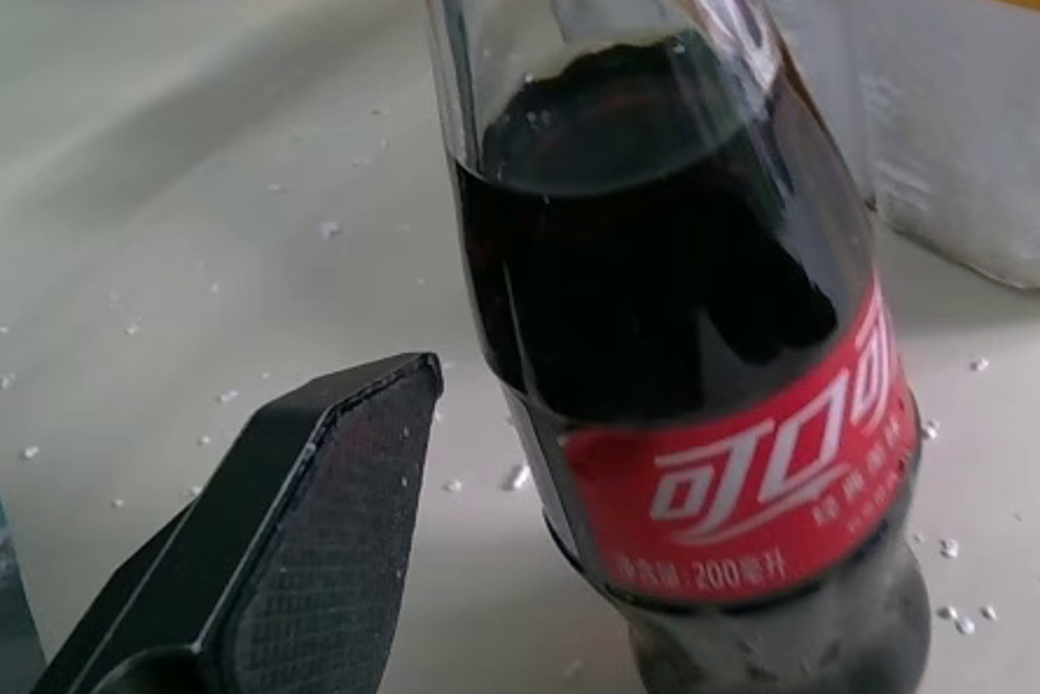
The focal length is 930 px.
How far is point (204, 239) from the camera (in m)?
0.35
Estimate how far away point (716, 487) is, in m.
0.11
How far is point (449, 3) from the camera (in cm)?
9.7
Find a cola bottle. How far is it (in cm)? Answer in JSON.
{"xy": [667, 239], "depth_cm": 10.0}
